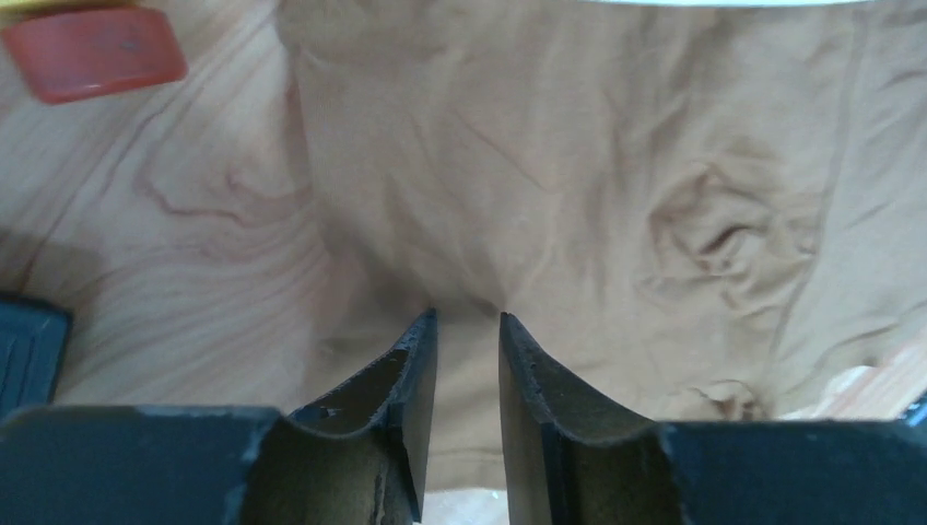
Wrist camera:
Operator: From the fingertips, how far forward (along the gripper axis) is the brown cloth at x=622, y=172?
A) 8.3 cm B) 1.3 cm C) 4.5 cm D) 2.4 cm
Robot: C
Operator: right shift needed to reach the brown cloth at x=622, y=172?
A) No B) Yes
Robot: B
